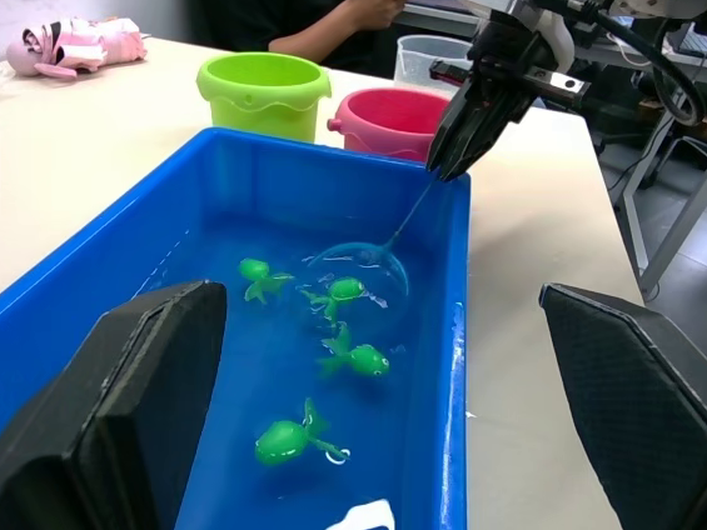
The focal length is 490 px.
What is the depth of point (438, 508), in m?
0.15
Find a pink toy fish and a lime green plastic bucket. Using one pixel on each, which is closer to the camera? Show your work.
Pink toy fish: at (55, 49), depth ~ 58.7 cm
Lime green plastic bucket: at (262, 93), depth ~ 38.4 cm
Depths: 38.4 < 58.7
Closer to the camera: lime green plastic bucket
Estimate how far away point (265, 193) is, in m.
0.35
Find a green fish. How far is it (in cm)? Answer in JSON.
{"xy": [253, 270], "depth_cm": 31.1}
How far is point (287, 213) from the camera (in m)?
0.36
